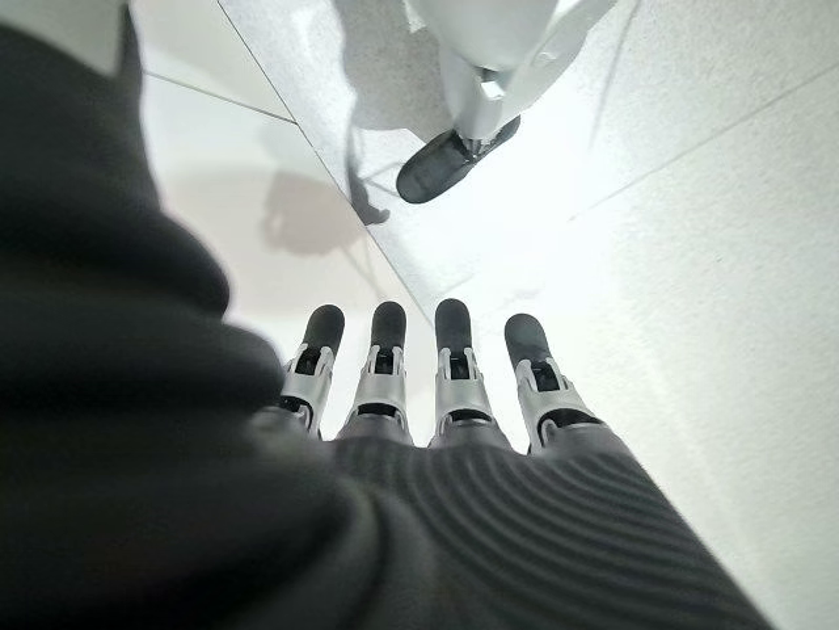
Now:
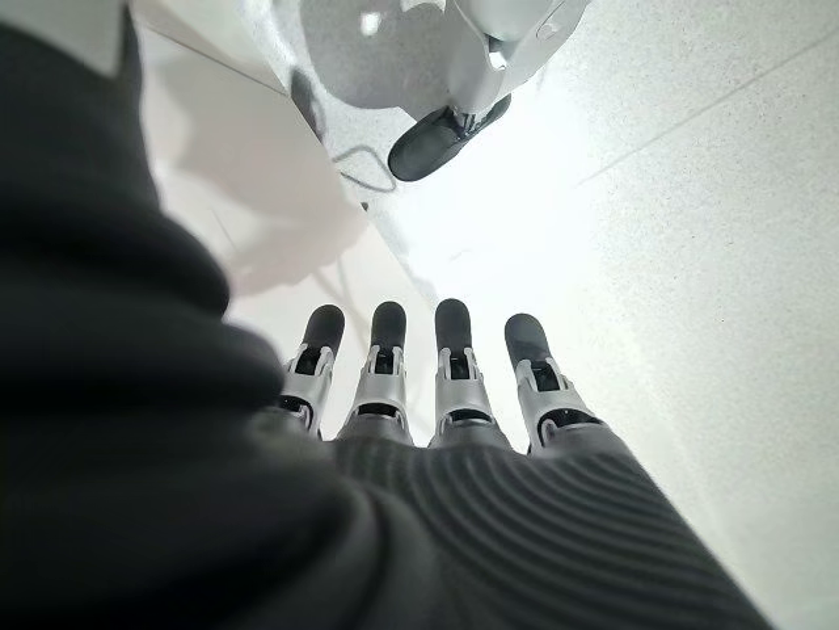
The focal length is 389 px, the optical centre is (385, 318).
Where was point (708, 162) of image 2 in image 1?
[733, 182]
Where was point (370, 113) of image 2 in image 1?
[378, 135]
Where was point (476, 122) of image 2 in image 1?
[484, 145]
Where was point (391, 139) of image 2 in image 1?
[400, 161]
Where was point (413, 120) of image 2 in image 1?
[422, 141]
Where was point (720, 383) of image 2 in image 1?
[750, 416]
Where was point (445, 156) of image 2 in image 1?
[453, 178]
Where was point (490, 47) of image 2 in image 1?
[485, 78]
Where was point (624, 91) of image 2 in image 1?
[641, 109]
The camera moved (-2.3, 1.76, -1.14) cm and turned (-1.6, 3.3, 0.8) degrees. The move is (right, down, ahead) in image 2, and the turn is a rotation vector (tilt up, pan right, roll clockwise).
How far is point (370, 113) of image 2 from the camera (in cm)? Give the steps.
Match in image 1: (378, 135)
Lens distortion: small
Without the rotation = (378, 135) rotated by (1.6, -3.3, -0.8) degrees = (353, 121)
Parallax in x = 353 − 370 = -17 px
Pixels from centre = 353 − 385 = -32 px
Depth = (focal length × move right − pixels from centre × move ahead) ÷ parallax = (389 × (-2.3) − (-32) × (-1.14)) ÷ (-17) = (-894.7 − 36.48) ÷ (-17) = -931.18 ÷ (-17) = 54.8 cm
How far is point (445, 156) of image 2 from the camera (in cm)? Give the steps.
Match in image 1: (453, 178)
Lens distortion: small
Without the rotation = (453, 178) rotated by (1.6, -3.3, -0.8) degrees = (429, 166)
Parallax in x = 429 − 445 = -16 px
Pixels from centre = 429 − 385 = 44 px
Depth = (focal length × move right − pixels from centre × move ahead) ÷ parallax = (389 × (-2.3) − 44 × (-1.14)) ÷ (-16) = (-894.7 − (-50.16)) ÷ (-16) = -844.54 ÷ (-16) = 52.8 cm
